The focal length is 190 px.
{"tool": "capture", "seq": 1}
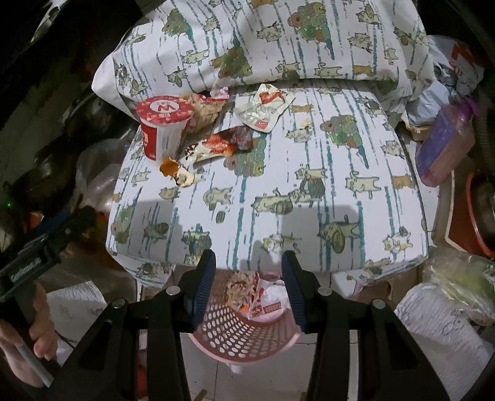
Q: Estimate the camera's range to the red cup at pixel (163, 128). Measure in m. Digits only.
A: 0.233
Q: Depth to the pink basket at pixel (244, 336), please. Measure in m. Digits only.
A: 0.378
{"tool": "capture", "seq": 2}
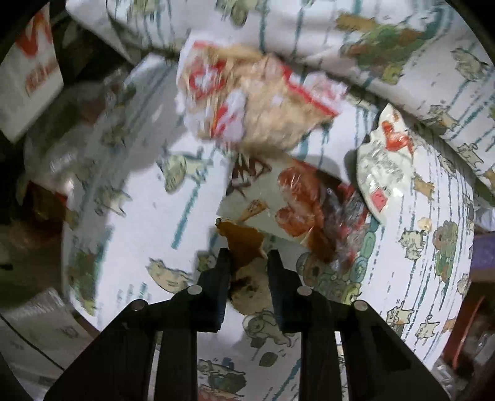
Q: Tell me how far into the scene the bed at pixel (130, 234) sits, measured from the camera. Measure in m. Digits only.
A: 0.140
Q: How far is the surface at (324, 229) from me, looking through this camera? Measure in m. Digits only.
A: 0.127
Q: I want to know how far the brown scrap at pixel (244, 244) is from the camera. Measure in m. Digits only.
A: 0.109
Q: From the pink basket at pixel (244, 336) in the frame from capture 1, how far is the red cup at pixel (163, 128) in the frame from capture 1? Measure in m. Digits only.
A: 0.464
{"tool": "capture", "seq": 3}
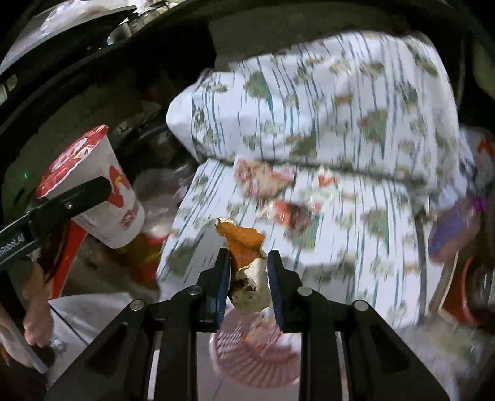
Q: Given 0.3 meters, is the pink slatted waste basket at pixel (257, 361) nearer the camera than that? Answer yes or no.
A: no
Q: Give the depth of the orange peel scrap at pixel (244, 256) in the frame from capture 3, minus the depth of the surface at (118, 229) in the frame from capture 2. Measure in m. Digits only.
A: -0.031
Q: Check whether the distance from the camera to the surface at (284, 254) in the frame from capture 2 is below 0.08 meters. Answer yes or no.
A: no
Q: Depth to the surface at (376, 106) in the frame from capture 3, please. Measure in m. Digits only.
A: 0.249
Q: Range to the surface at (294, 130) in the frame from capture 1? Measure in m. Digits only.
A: 0.279
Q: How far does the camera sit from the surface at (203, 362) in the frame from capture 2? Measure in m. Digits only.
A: 0.116
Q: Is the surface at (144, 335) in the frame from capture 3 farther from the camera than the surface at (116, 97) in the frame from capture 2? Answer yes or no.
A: no
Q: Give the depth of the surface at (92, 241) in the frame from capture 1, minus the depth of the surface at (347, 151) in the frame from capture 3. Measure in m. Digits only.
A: 0.127
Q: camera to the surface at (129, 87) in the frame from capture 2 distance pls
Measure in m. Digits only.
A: 0.174
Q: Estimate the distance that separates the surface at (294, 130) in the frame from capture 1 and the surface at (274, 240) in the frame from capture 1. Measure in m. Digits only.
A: 0.177
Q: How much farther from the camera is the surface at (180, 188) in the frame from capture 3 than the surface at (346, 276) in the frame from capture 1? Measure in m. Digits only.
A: 0.169
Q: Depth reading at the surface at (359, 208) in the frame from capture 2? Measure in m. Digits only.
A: 0.132
